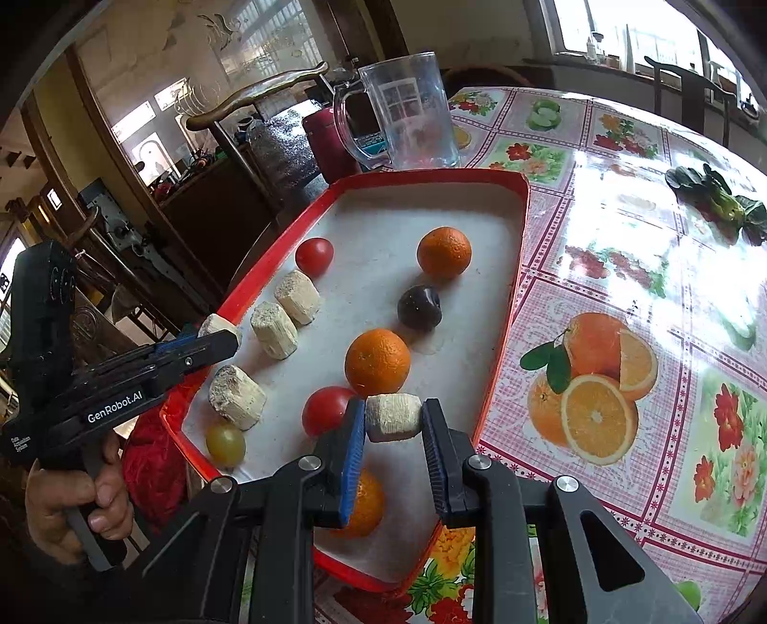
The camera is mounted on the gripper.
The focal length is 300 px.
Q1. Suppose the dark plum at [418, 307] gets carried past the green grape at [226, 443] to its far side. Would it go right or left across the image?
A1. left

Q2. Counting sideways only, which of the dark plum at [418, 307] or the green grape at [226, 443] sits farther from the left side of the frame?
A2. the dark plum

